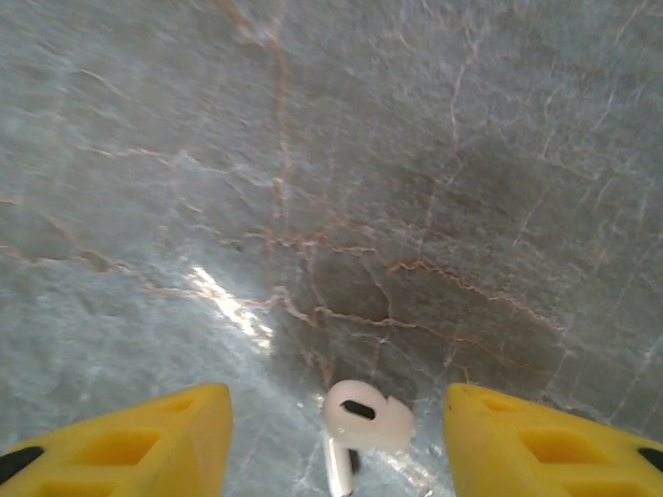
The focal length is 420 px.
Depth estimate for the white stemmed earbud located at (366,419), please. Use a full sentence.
The distance between the lens and the white stemmed earbud located at (366,419) is 101 mm.
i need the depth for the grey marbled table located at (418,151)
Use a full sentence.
The depth of the grey marbled table located at (418,151) is 98 mm.
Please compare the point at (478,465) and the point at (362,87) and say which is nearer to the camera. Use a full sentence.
Of the point at (478,465) and the point at (362,87), the lower depth value goes to the point at (478,465).
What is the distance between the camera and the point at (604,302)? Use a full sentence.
Measured from the camera, the point at (604,302) is 92 mm away.
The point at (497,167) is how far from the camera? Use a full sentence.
The point at (497,167) is at a depth of 94 mm.
